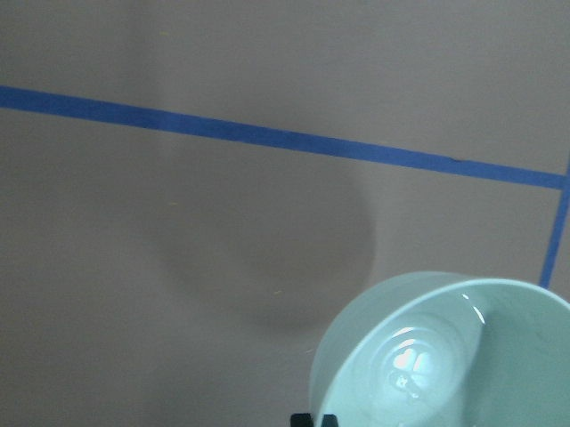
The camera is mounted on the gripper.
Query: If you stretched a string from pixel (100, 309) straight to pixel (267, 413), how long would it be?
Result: 0.119 metres
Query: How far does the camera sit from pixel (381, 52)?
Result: 0.236 metres
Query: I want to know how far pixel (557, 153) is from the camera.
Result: 0.280 metres
